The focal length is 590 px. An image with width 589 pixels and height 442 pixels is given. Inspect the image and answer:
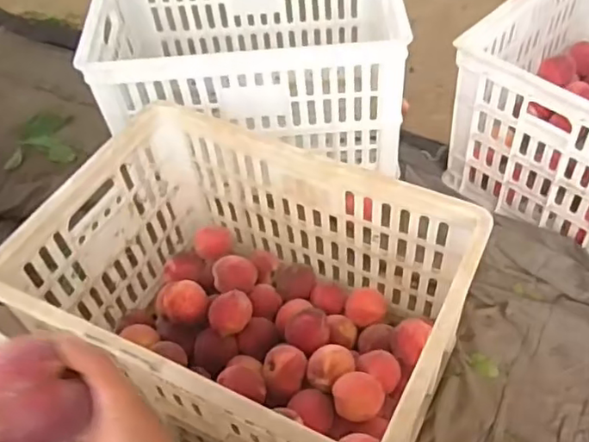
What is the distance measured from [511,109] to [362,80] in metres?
0.238

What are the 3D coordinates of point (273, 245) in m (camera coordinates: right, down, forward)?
(-0.028, 0.043, 0.970)

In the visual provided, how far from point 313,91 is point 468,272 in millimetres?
448

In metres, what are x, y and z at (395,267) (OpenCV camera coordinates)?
(0.152, 0.070, 0.847)

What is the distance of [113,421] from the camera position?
1.184 ft

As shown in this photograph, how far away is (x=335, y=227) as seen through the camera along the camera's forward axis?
2.757ft

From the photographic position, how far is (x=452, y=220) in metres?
0.713

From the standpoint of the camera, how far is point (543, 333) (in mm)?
892

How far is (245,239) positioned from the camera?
0.992 metres

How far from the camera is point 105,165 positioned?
2.631ft

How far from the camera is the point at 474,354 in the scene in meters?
0.875

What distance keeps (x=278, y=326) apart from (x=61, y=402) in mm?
541

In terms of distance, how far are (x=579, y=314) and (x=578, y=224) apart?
0.149 metres

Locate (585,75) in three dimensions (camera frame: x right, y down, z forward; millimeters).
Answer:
(590, -289, 1150)

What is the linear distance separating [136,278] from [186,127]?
0.837ft

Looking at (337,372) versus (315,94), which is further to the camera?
(315,94)

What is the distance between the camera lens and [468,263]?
652 mm

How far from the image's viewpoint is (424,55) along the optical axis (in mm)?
1527

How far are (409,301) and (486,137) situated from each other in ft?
1.021
